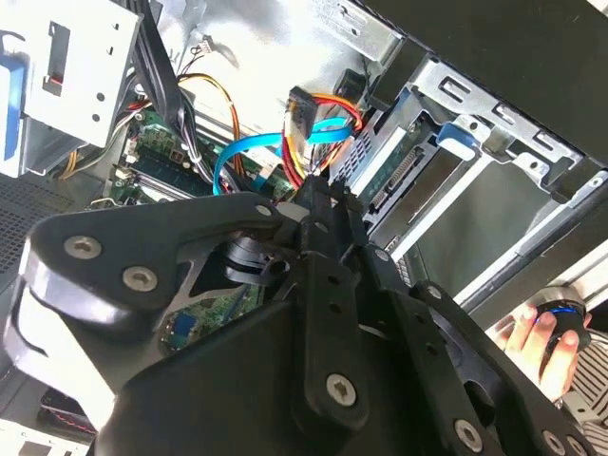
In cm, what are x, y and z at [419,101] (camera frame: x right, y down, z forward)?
(5.5, -5.8, 17.5)

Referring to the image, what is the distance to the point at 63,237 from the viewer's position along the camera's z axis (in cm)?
6.9

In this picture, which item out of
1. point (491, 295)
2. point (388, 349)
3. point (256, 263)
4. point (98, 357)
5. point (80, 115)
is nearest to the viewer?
point (98, 357)

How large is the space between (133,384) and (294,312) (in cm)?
3.7

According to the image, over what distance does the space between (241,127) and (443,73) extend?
0.215 meters

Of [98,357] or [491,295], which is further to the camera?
[491,295]

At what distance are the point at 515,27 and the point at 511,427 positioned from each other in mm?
120

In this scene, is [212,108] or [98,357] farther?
[212,108]

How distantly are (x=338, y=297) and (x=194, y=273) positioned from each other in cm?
3.8

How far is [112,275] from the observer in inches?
2.65

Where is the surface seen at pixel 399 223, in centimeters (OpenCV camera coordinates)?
(5.1, -0.1, 19.7)

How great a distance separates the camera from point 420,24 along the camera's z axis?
0.123m

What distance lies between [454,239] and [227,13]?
0.770 feet

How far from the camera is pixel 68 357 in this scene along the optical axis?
0.064 metres

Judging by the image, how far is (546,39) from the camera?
0.409ft

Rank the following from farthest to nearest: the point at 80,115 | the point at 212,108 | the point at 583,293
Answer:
the point at 583,293
the point at 212,108
the point at 80,115

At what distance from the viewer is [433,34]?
0.125 m

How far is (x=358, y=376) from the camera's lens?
0.222 feet

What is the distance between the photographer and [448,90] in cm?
14.1

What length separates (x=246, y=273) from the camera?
109 millimetres

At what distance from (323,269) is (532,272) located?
0.461 ft

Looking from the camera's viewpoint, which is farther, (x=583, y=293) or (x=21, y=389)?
(x=583, y=293)

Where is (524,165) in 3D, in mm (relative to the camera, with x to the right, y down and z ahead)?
(100, -27, 168)
